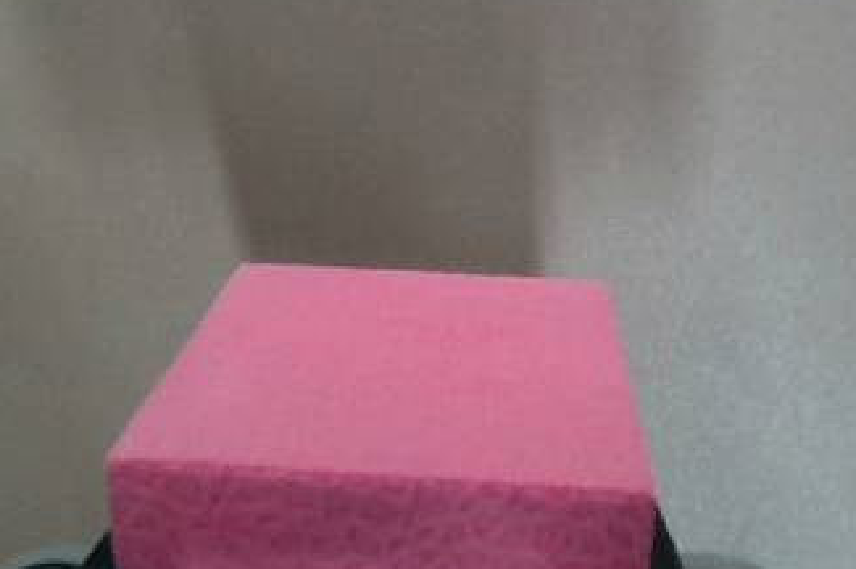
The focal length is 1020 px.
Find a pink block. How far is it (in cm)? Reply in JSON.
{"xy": [383, 488], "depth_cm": 10.9}
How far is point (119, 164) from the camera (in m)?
0.230
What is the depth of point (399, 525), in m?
0.110
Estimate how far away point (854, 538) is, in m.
0.229
